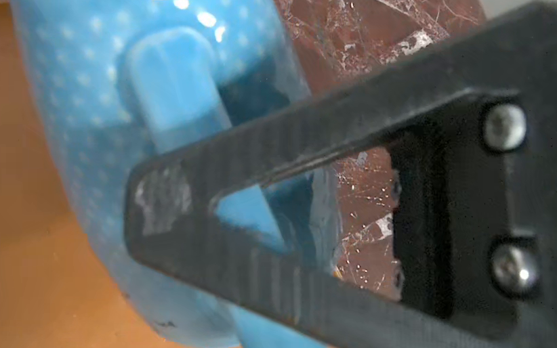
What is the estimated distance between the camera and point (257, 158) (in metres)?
0.078

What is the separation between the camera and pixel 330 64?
0.388 m

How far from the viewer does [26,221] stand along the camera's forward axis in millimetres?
239

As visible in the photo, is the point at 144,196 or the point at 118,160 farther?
the point at 118,160

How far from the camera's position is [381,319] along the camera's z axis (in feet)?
0.236

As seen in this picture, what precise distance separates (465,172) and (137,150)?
0.217 ft

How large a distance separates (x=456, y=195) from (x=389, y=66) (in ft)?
0.086

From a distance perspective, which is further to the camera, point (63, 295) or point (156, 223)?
point (63, 295)

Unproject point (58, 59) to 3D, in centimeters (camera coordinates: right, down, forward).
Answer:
(-4.5, -2.2, 9.3)

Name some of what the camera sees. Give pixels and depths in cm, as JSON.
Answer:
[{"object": "mug", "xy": [125, 87], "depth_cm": 9.3}]

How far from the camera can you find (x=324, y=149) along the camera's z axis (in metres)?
0.078

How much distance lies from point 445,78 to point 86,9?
6.8 centimetres

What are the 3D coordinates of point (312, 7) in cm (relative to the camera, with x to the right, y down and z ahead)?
(3.0, -13.9, 40.3)

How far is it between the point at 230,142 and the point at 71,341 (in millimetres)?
197

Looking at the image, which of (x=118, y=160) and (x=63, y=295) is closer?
(x=118, y=160)

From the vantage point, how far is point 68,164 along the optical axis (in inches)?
4.17

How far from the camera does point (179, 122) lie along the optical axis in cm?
8.7

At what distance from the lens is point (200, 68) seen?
0.299 ft
